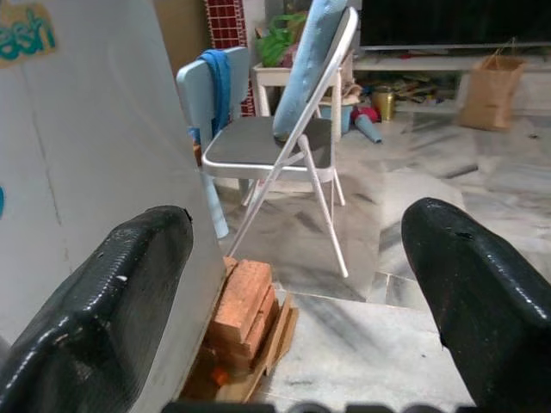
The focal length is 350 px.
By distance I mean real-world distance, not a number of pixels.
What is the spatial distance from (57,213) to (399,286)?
3.232 feet

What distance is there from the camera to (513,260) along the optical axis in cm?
6.6

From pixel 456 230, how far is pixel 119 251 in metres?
0.072

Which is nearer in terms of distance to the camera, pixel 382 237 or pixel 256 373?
pixel 256 373

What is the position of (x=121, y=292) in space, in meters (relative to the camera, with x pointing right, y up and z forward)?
(-0.028, -0.016, 0.062)

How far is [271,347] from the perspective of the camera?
2.982 feet

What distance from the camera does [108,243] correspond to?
0.239ft

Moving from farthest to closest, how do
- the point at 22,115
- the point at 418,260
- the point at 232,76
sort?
1. the point at 232,76
2. the point at 22,115
3. the point at 418,260

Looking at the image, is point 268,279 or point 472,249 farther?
point 268,279

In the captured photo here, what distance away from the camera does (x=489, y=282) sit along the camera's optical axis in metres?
0.066

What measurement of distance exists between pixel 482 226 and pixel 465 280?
14 millimetres

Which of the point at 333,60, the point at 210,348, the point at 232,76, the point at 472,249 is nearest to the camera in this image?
the point at 472,249

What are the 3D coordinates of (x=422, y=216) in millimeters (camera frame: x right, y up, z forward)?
(39, -3, 94)

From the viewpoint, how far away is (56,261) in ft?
1.317

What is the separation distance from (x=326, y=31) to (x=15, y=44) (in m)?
0.734

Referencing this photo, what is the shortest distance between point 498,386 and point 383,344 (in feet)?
3.216

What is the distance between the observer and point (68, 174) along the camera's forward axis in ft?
1.365

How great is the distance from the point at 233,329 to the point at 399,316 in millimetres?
491

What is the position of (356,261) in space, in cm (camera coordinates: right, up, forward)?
(27.4, -19.7, 120.8)

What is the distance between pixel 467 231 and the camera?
7.7cm

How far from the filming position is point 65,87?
1.355 ft

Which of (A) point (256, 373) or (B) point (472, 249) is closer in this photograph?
(B) point (472, 249)

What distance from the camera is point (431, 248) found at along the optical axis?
8.6 cm
